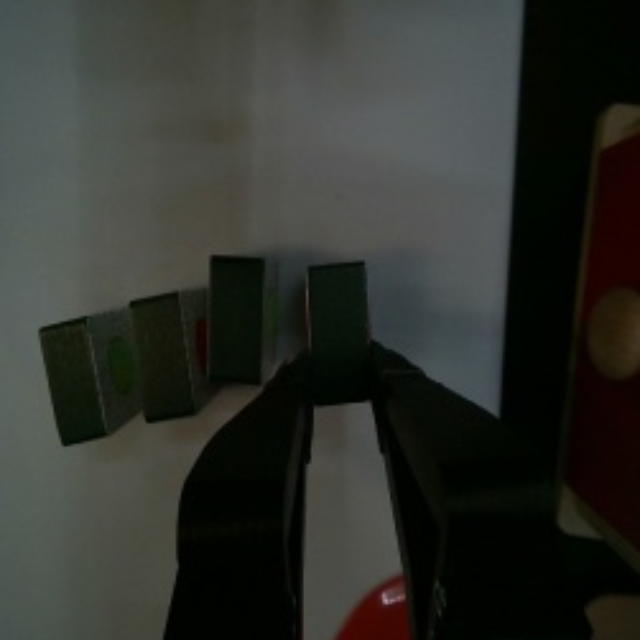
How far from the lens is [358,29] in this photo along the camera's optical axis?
0.169 m

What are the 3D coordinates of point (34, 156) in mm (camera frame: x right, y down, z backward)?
(-127, -54, -176)

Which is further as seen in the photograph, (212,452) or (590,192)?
(590,192)

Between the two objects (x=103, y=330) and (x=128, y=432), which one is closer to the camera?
(x=103, y=330)

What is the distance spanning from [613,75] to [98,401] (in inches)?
9.16

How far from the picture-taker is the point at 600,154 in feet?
0.538

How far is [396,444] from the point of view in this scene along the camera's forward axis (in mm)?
115

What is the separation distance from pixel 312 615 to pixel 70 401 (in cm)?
13.2

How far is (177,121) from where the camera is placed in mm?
174

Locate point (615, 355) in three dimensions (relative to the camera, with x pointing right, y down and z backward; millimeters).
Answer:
(107, 10, -142)

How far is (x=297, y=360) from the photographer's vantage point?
0.132 meters

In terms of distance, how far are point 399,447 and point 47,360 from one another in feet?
0.436

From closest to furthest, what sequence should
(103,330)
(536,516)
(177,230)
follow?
(536,516) < (103,330) < (177,230)

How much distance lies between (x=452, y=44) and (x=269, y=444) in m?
0.151

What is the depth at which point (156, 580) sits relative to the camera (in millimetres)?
195

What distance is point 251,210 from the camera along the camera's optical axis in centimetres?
17.6

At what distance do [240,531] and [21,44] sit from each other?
194mm

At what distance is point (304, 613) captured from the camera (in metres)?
0.192

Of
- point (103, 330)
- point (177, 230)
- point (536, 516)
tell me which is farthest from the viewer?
point (177, 230)

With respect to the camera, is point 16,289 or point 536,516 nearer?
point 536,516

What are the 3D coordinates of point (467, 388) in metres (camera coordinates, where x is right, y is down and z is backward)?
(0.067, 0.024, -0.181)

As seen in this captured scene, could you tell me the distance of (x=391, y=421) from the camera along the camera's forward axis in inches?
4.33
